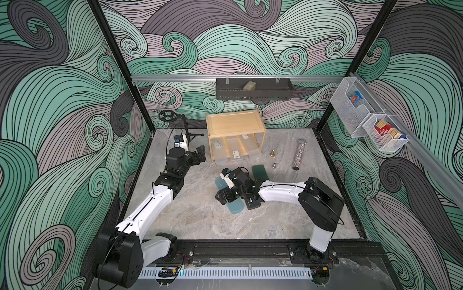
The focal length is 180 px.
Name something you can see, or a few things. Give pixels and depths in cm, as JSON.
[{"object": "black mini tripod stand", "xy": [166, 115], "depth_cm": 95.0}, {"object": "beige block in tray", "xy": [250, 85], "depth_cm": 92.8}, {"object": "black base rail", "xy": [349, 252], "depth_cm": 76.1}, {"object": "red box of sticks", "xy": [383, 127], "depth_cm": 67.5}, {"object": "white slotted cable duct", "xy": [304, 273], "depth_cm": 70.4}, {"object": "blue red packet", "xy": [355, 98], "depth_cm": 85.2}]
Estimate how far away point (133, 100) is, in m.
1.051
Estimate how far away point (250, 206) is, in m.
0.862
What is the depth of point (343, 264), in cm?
72.0
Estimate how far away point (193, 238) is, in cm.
79.5
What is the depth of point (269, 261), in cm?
73.0
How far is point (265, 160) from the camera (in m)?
1.073
